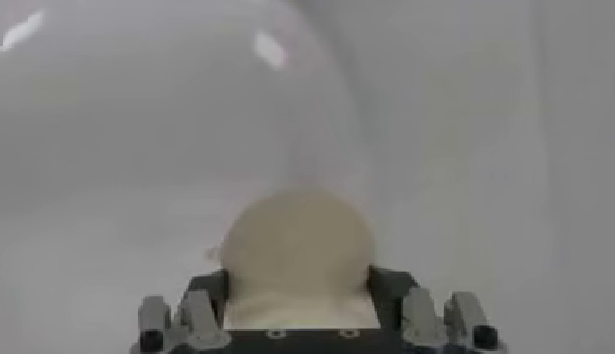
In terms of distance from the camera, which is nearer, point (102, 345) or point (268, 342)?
point (268, 342)

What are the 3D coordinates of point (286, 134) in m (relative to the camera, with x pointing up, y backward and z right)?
(0.031, -0.367, -0.016)

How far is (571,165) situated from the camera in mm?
485

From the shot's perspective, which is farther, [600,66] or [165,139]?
[600,66]

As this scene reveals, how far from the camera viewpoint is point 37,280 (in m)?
0.307

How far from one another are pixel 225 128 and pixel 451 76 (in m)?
0.202

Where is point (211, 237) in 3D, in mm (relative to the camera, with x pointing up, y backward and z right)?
(-42, -348, -67)

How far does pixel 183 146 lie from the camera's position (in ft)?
1.111

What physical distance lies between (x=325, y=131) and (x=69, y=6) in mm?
191

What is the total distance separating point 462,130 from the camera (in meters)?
0.437

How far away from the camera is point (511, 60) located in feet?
1.501

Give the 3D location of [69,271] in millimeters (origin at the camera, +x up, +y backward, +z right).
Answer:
(-60, -314, -151)

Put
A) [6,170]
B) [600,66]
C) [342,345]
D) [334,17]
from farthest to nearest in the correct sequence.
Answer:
1. [600,66]
2. [334,17]
3. [6,170]
4. [342,345]

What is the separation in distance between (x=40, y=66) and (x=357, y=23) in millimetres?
228

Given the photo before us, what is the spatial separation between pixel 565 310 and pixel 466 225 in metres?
0.151

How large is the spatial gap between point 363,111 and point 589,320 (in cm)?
30.6

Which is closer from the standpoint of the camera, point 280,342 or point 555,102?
point 280,342

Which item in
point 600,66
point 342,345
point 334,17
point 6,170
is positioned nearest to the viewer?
point 342,345

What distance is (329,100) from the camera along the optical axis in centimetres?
37.9

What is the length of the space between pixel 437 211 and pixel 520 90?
0.140 m

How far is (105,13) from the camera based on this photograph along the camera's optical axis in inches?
12.33

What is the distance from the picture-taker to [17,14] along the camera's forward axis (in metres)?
0.294

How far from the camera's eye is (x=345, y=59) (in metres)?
0.385
